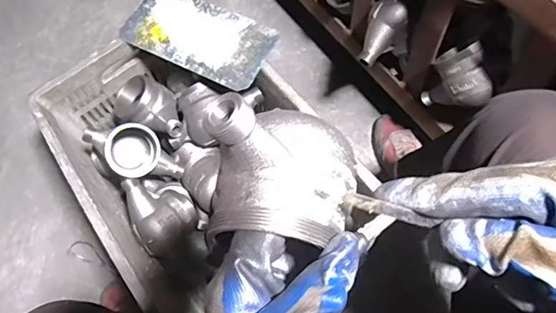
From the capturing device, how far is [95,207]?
0.59 metres

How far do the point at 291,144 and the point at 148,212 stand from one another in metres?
0.48

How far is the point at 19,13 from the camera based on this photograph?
1.09 metres

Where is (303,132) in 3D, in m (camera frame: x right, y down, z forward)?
(0.014, -0.013, 0.257)

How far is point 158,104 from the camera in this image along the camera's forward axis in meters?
0.72

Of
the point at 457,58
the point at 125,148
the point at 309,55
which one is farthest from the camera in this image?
the point at 309,55

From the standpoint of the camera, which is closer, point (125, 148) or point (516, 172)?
point (516, 172)

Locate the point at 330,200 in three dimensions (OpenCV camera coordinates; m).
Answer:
(0.028, 0.024, 0.250)

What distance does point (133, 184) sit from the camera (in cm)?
66.9

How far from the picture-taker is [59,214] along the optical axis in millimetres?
872

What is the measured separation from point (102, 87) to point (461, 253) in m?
0.65

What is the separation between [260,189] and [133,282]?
373mm

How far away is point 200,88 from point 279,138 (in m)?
0.48

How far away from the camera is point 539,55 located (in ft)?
1.76

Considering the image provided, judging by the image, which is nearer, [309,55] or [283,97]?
[283,97]

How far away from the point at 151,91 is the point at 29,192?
1.378ft

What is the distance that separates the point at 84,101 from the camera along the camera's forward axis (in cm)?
73.3

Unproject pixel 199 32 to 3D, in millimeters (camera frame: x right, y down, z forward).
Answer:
(-122, -192, 696)

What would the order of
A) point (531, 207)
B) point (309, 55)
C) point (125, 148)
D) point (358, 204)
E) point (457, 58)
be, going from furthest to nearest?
point (309, 55) → point (125, 148) → point (457, 58) → point (358, 204) → point (531, 207)

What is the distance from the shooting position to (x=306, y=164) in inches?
9.80

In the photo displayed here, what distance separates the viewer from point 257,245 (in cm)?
23.2

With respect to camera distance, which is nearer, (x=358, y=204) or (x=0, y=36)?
(x=358, y=204)

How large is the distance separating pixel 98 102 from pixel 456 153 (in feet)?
1.85
